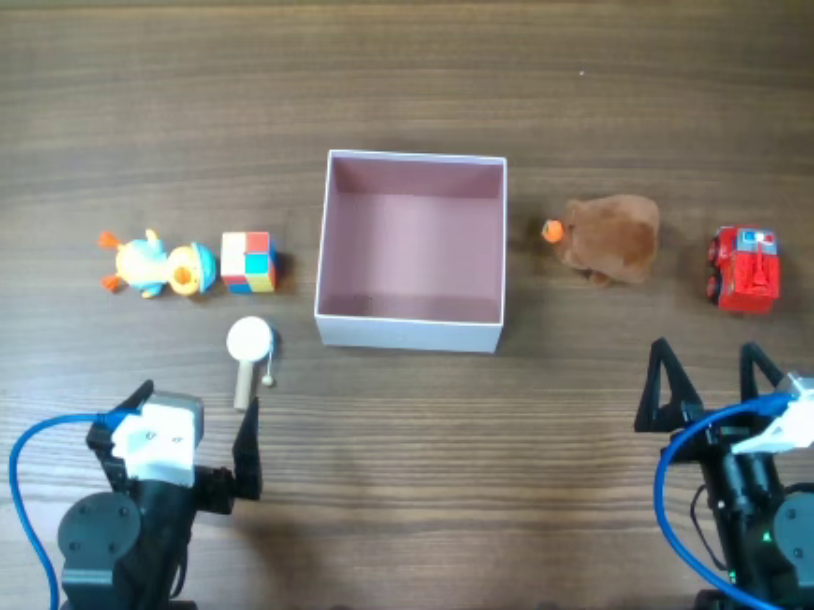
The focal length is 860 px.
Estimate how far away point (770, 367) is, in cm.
74.5
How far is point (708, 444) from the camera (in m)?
0.677
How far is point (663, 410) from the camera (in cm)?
70.6
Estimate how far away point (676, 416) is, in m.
0.677
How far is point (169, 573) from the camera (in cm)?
66.3
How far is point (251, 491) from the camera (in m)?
0.744
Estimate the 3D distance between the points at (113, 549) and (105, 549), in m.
0.005
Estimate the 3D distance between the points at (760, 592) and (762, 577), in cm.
2.0
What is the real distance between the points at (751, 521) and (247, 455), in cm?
39.8
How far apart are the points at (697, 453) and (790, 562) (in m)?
0.130
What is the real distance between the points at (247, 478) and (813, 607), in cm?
46.6
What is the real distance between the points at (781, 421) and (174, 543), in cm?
51.6
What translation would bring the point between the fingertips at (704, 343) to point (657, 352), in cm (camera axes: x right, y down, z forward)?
-4.8, 0.8, -2.4
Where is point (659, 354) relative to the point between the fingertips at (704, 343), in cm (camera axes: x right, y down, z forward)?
-4.7, 0.9, -2.7
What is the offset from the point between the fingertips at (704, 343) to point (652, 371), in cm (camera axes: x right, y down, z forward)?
-5.2, 2.4, -2.2
